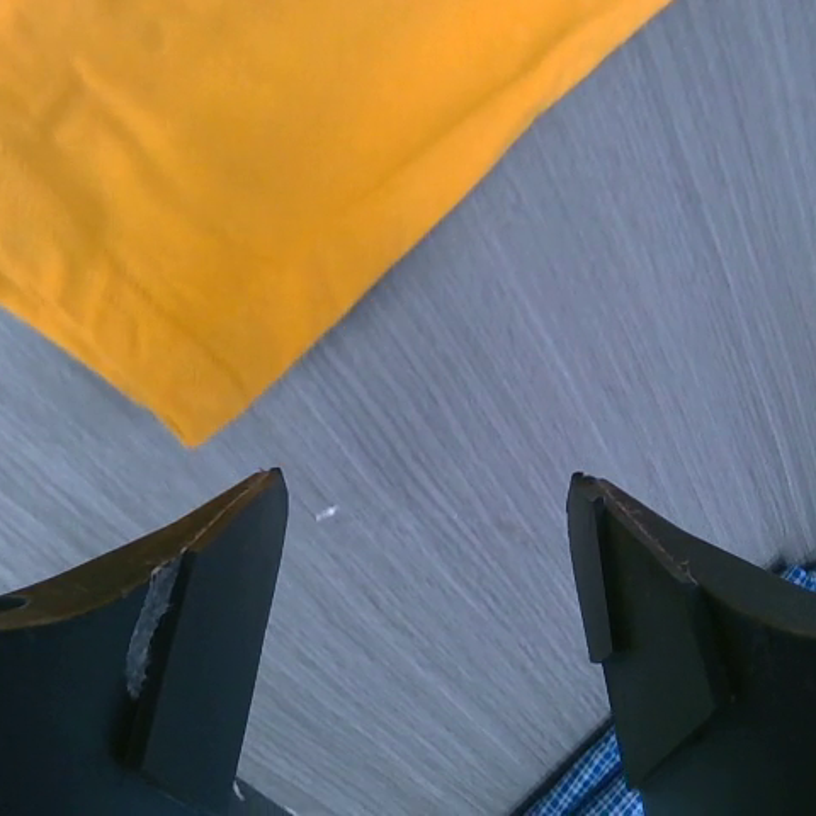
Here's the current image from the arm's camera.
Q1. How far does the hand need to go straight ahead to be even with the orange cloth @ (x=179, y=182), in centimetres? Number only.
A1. 8.0

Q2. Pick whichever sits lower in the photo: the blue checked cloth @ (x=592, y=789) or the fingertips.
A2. the blue checked cloth @ (x=592, y=789)

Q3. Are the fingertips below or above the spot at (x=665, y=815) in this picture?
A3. above

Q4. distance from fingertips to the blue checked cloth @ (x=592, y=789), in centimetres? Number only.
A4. 27.6

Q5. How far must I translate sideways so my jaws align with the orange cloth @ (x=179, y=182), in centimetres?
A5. 6.9 to the left

